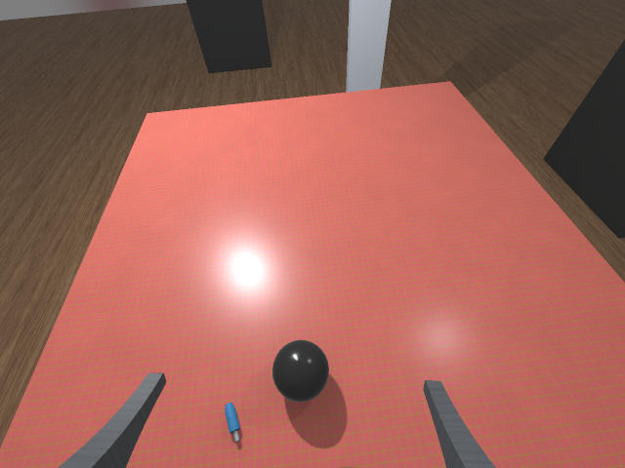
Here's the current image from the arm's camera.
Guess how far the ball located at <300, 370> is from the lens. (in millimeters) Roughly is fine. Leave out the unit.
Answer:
321
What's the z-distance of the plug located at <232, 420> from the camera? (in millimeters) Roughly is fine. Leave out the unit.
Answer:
342
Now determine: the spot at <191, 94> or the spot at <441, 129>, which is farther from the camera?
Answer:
spot at <191, 94>
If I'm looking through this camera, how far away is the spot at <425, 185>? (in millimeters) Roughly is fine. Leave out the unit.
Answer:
580
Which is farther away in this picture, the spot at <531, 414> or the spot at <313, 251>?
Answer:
spot at <313, 251>
